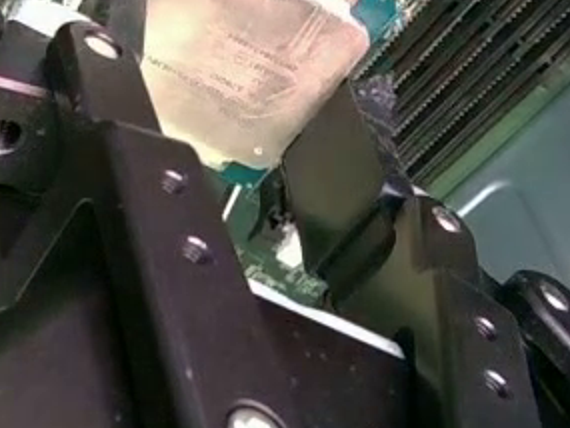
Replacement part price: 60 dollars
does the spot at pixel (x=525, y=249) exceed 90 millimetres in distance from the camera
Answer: Yes
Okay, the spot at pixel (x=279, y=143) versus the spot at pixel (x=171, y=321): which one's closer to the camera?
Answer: The spot at pixel (x=171, y=321)
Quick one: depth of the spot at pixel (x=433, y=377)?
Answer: Approx. 90 millimetres
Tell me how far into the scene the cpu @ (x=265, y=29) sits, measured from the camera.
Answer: Approx. 142 millimetres
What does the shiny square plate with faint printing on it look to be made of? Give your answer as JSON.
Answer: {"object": "shiny square plate with faint printing", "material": "metal"}
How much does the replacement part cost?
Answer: The replacement part costs 60 dollars.
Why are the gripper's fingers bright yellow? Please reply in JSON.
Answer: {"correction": "The gripper's fingers are not bright yellow; they are black or very dark."}
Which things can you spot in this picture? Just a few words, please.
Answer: Gripper, processor chip, circuit board, long slots, screws
